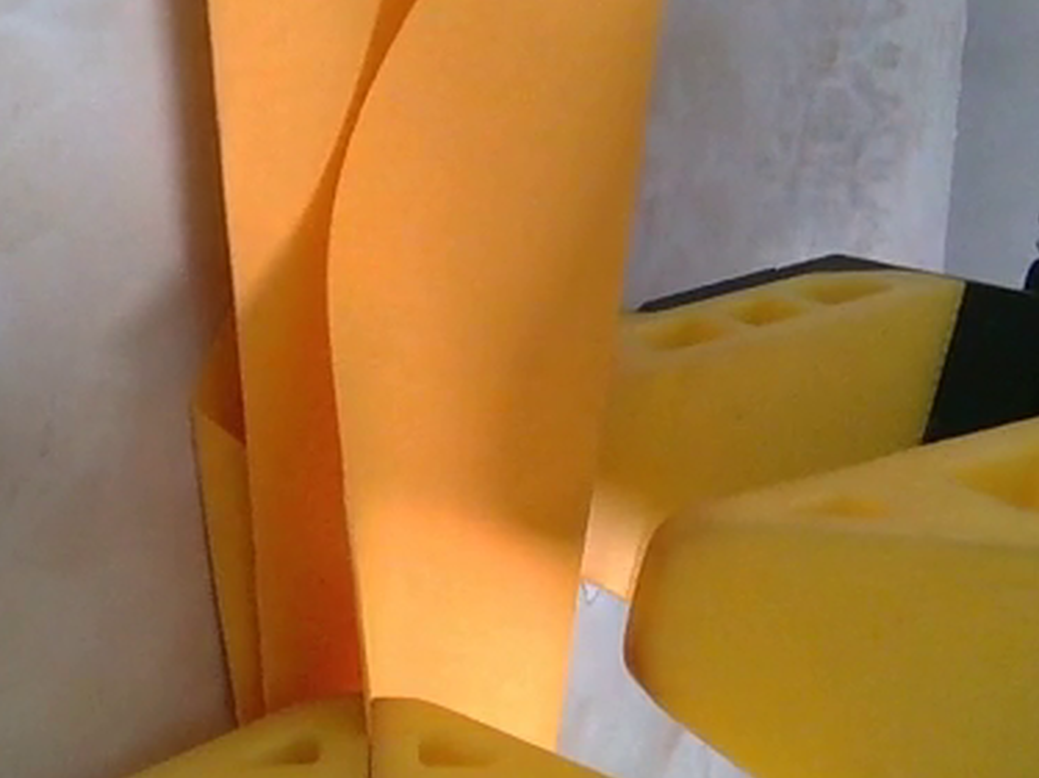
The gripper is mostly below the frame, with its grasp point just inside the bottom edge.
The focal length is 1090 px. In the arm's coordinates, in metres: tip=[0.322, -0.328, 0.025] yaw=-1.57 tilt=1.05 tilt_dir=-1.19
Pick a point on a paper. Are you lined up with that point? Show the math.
Paper: at (436, 236)
Where the gripper would land if it went straight down: (370, 752)
Gap right in the picture ≈ 0.008 m
Gap up in the picture ≈ 0.044 m
Picture right, in the arm's axes = (cos(yaw), sin(yaw)) = (cos(-1.57), sin(-1.57)) = (0.001, -1.000)
Picture up, in the arm's axes = (-sin(yaw), cos(yaw)) = (1.000, 0.001)
Move = gap right × picture right + gap up × picture up = 0.008 × (0.001, -1.000) + 0.044 × (1.000, 0.001) = (0.044, -0.008) m
Target = tip + move = (0.322, -0.328) + (0.044, -0.008) = (0.366, -0.336) m
Distance to move = √(0.044² + (-0.008)²) = 0.045 m
Lined up (within 0.02 m)? 0.045 ≥ 0.02, so no
